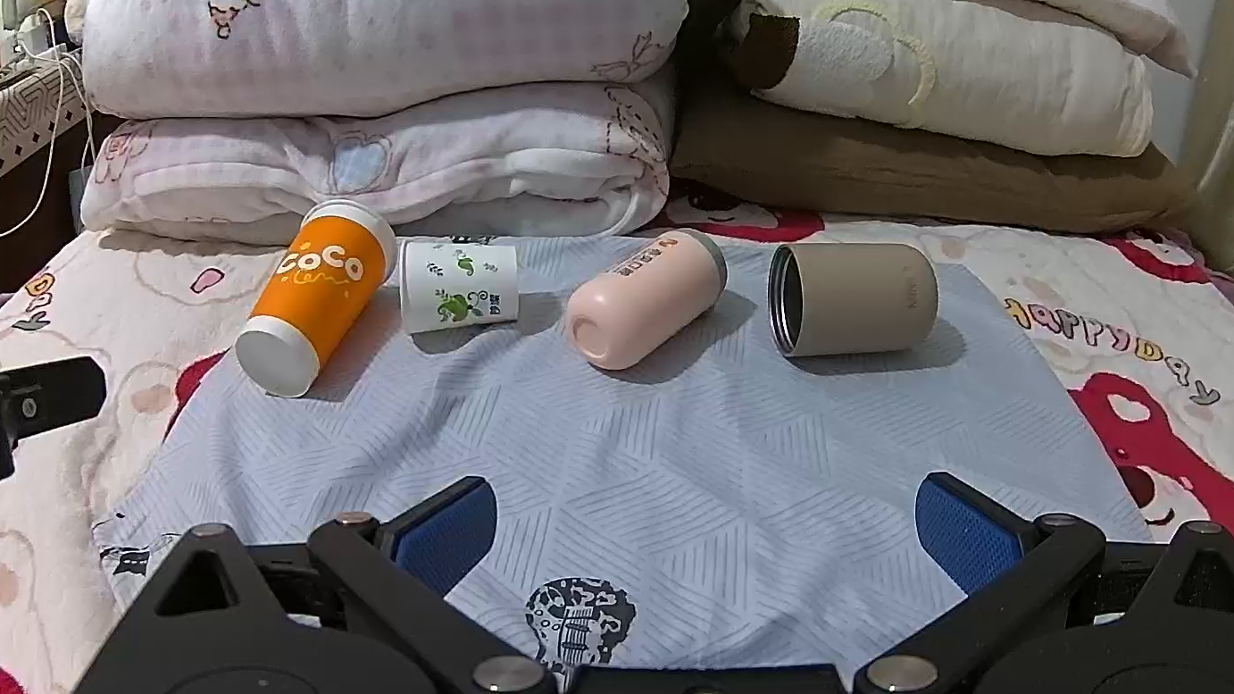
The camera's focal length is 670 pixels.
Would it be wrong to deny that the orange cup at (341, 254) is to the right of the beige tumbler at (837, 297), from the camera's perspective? No
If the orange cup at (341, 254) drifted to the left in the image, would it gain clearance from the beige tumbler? Yes
